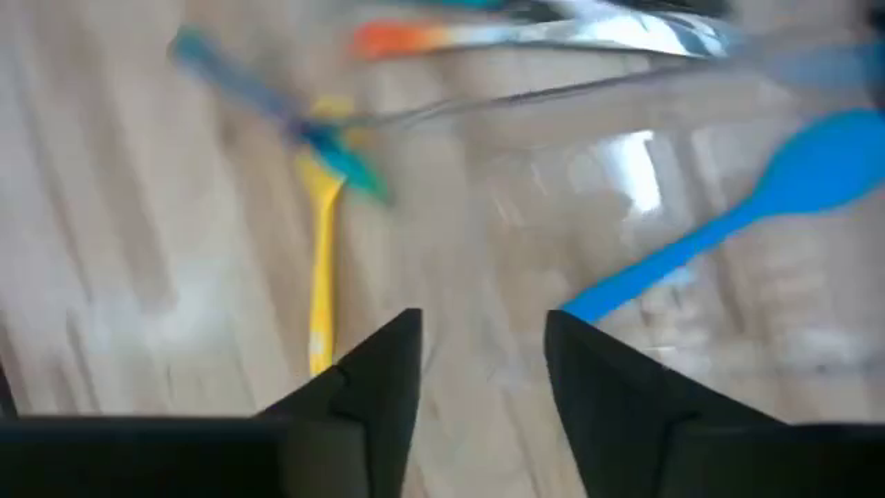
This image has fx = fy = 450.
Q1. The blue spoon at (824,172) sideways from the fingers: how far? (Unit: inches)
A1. right 7.6

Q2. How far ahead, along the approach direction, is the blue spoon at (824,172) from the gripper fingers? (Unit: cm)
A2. 14.3

